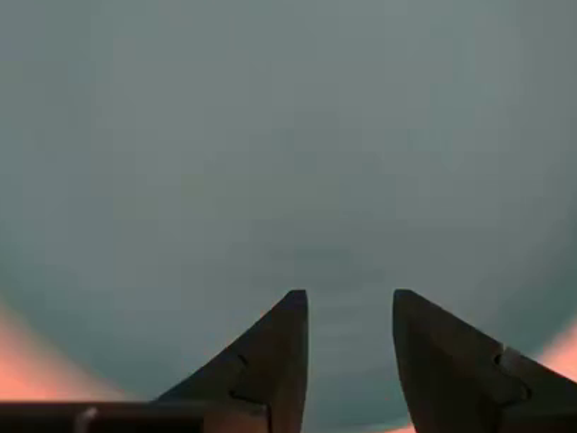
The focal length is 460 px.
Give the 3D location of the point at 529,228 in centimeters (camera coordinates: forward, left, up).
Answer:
(16.8, -9.2, -0.5)

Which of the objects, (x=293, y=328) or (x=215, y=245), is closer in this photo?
(x=293, y=328)

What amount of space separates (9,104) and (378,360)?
0.535 feet

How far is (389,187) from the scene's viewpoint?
0.170 m

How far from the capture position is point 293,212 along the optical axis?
0.168 m

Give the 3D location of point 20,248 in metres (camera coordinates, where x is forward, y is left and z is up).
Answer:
(0.166, 0.094, -0.011)

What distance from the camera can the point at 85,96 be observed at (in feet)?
0.569

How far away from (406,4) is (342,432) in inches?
6.42

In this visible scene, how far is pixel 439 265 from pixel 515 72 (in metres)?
0.082

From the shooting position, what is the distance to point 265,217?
0.168 m

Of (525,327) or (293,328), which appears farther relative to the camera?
(525,327)

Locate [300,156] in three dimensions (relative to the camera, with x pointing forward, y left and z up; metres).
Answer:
(0.171, -0.005, 0.022)

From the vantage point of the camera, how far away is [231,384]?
6.2 centimetres

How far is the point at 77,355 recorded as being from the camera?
162mm

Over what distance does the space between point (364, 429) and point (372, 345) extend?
2.9cm

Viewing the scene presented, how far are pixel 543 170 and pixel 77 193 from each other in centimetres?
17.5

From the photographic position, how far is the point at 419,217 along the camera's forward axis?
0.168 meters

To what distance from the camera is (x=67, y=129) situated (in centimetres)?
17.2

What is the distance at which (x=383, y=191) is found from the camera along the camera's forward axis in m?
0.170

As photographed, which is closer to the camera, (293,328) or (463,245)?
(293,328)
